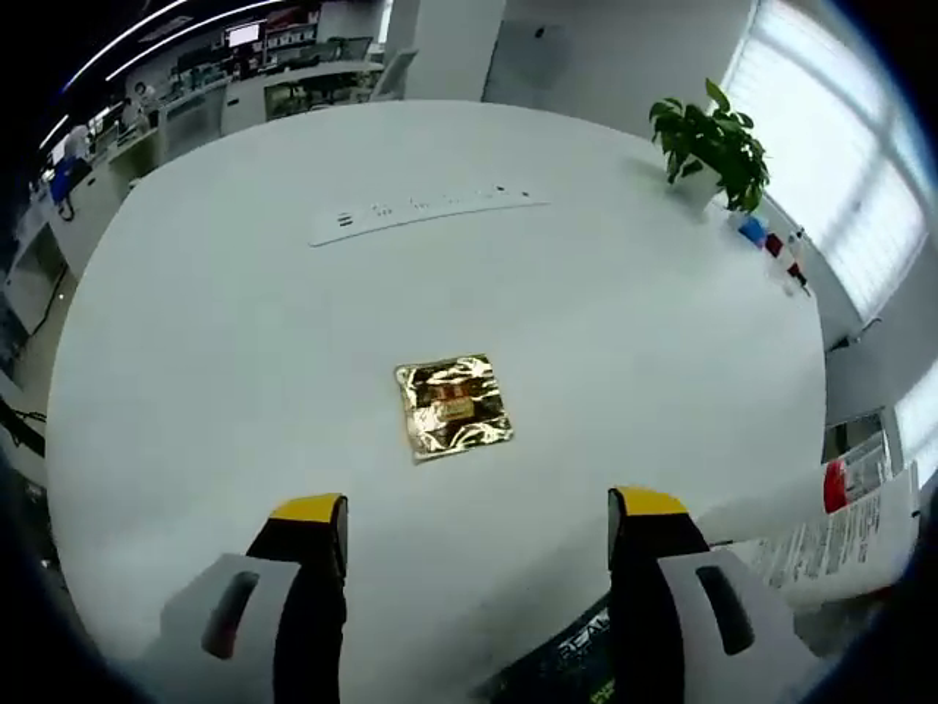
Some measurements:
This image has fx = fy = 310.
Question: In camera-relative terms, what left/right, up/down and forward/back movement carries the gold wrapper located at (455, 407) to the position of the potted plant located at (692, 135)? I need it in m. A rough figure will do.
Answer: right 0.54 meters; up 0.56 meters; forward 0.28 meters

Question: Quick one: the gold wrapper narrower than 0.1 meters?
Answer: yes

